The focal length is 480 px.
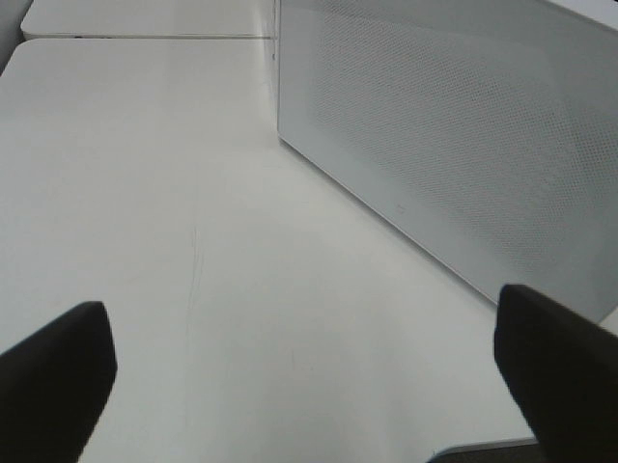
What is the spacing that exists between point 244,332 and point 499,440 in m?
0.205

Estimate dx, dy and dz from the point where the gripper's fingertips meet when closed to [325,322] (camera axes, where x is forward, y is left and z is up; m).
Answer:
(0.279, -0.016, -0.062)

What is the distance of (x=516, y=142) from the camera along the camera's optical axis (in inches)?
12.46

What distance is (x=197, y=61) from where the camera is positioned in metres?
0.649

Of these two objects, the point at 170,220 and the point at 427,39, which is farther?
the point at 170,220

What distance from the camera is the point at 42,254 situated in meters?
0.430

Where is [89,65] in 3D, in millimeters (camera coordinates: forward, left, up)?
(630, 285, 191)

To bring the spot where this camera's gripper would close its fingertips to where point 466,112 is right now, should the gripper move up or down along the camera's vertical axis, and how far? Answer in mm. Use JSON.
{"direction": "up", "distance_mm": 100}

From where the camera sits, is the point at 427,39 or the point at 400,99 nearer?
the point at 427,39

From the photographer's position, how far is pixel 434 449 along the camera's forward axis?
339 millimetres

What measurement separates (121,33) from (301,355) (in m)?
0.545

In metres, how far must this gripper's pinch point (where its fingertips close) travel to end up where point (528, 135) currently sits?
0.248

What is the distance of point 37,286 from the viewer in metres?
0.407

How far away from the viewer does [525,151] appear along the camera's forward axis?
12.39 inches

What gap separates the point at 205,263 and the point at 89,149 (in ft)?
0.674

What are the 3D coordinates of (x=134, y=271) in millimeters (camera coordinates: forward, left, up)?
(423, 152, -54)

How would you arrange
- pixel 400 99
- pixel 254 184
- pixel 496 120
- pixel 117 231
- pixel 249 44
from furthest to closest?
1. pixel 249 44
2. pixel 254 184
3. pixel 117 231
4. pixel 400 99
5. pixel 496 120

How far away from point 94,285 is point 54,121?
242 millimetres

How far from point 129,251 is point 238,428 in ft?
0.623

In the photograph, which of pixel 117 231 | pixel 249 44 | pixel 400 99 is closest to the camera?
pixel 400 99

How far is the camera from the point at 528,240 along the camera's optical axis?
34.8cm

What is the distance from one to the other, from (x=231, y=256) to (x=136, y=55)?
14.44 inches

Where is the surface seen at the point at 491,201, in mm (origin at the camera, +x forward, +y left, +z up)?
(356, -137, 7)

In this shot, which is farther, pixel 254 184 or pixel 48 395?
pixel 254 184

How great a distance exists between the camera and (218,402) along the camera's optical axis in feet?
1.155

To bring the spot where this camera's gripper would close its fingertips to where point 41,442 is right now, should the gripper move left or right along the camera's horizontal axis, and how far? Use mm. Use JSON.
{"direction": "left", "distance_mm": 50}

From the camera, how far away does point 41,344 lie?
0.310ft
